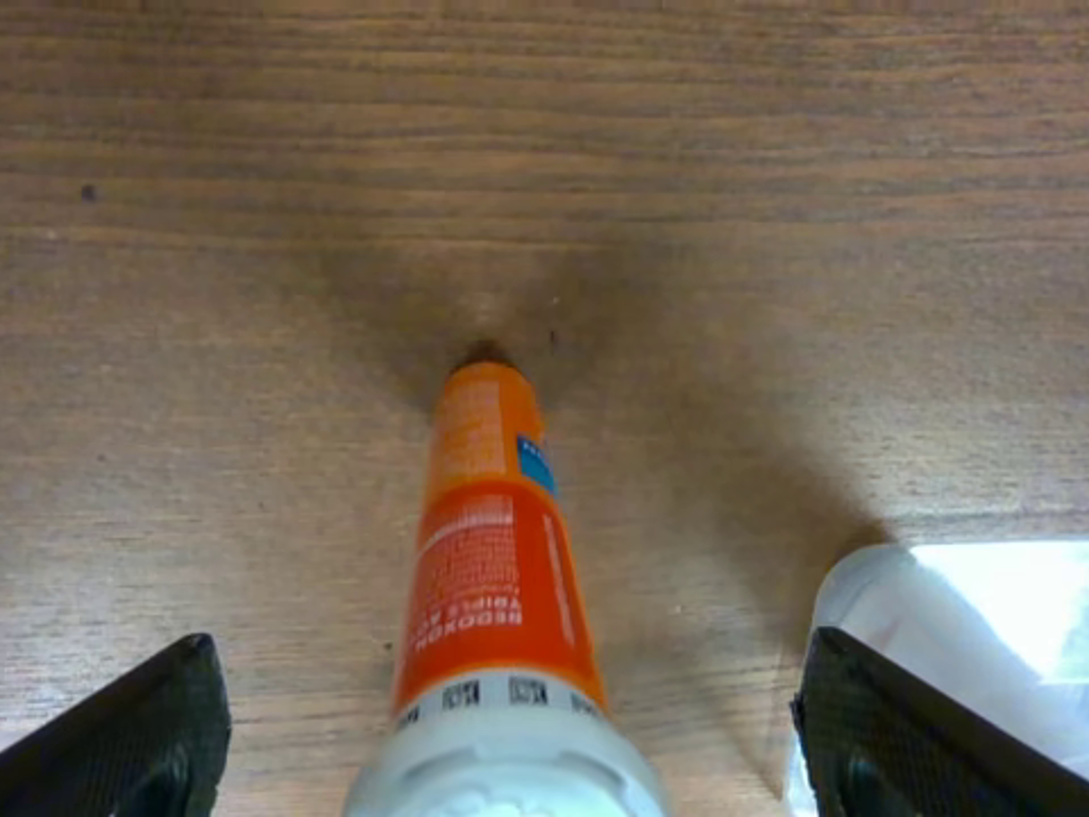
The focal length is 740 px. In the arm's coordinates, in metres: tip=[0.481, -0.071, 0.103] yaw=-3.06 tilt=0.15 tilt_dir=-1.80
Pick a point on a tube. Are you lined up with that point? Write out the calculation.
Tube: pixel (497, 566)
Where the gripper would land: (499, 408)
Gap right in the image ≈ -0.002 m
Gap up in the image ≈ 0.011 m (as if seen from straight overhead; perspective puts the point's pixel below the landing spot)
Image right, in the arm's axes = (cos(yaw), sin(yaw)) = (cos(-3.06), sin(-3.06)) = (-0.997, -0.082)
Image up, in the arm's axes = (-sin(yaw), cos(yaw)) = (0.082, -0.997)
Move = gap right * image right + gap up * image up = -0.002 * (-0.997, -0.082) + 0.011 * (0.082, -0.997) = (0.003, -0.011) m
Target = tip + move = (0.481, -0.071) + (0.003, -0.011) = (0.484, -0.082) m
Distance to move = sqrt(0.003^2 + (-0.011)^2) = 0.011 m
Lined up (within 0.02 m)? 0.011 < 0.02, so yes
